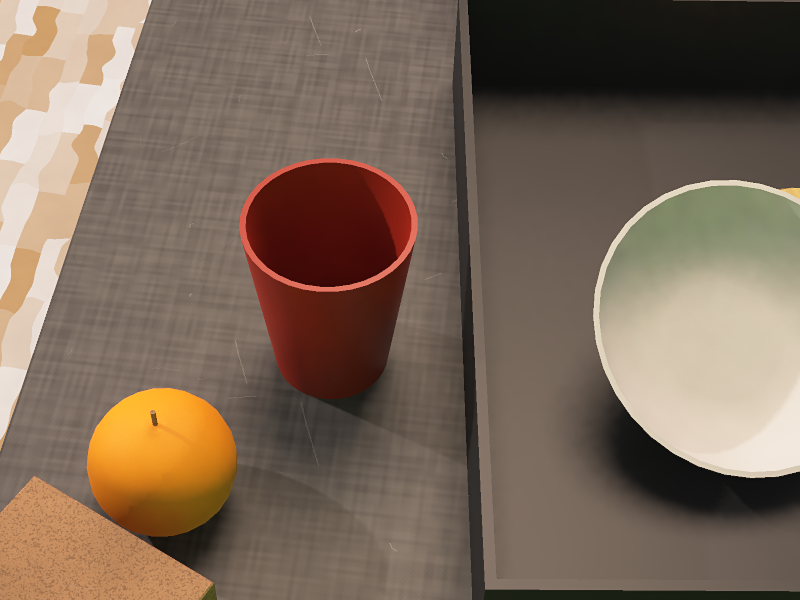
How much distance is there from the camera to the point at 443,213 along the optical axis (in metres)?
0.88

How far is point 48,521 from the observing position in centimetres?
66.1

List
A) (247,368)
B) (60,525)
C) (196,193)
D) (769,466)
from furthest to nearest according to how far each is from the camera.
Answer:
(196,193), (247,368), (769,466), (60,525)

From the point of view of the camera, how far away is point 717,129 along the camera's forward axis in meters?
0.92

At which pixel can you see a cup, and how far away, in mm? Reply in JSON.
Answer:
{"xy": [329, 247], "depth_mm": 792}

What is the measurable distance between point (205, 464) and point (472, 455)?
0.13 m

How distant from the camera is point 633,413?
0.73 metres

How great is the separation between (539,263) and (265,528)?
0.23 metres

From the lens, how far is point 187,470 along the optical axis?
693mm

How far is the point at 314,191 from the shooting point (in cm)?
76.4

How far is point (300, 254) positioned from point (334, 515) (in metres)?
0.14

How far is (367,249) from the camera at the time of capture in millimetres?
786

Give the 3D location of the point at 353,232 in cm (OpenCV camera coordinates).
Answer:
(-2.5, -3.6, 78.2)

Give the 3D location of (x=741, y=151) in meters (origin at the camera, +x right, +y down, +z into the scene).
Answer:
(0.212, -0.092, 0.910)

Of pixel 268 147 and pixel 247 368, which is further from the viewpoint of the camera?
pixel 268 147

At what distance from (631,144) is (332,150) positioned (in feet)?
0.61

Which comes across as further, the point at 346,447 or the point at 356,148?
the point at 356,148

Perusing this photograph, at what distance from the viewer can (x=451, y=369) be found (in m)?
0.81
